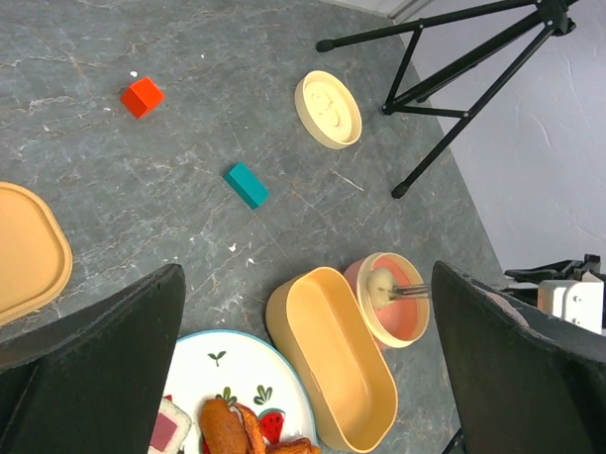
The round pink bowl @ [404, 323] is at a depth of 0.541 metres.
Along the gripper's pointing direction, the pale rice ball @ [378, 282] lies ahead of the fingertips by 0.192 metres.
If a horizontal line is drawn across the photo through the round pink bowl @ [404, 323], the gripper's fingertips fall above it.
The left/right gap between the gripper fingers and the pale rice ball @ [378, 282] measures 0.085 metres to the right.
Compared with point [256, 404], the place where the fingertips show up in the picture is higher.
